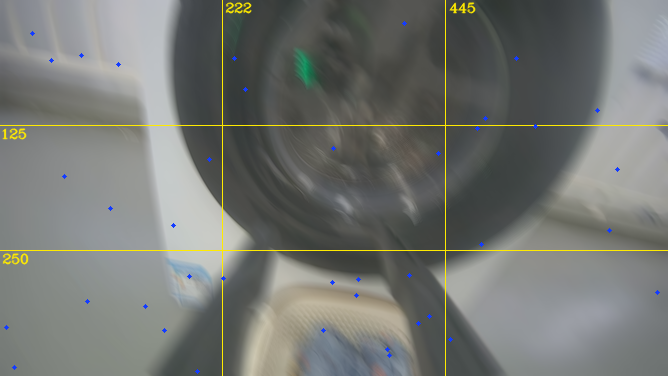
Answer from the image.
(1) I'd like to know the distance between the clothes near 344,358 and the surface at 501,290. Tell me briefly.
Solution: They're about 58.1 cm apart.
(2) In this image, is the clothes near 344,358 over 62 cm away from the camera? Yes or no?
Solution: No
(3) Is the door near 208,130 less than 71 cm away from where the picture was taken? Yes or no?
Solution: Yes
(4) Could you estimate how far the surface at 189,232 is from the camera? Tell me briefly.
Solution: 41.3 cm.
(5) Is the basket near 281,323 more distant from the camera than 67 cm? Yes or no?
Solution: No
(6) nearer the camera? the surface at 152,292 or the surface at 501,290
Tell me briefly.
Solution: It looks like the surface at 152,292 is nearer.
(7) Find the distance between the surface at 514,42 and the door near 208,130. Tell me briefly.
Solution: About 34.4 cm.
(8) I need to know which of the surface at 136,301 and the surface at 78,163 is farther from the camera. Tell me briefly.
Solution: The surface at 78,163 sits farther back.
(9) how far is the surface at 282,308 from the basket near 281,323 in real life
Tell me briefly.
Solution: I get 3.8 cm.
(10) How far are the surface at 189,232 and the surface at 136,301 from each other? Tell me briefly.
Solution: It comes to 25.3 cm.
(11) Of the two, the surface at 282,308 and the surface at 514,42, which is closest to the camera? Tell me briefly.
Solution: That would be the surface at 514,42.
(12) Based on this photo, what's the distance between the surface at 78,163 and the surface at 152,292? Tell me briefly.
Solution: ~65.3 cm
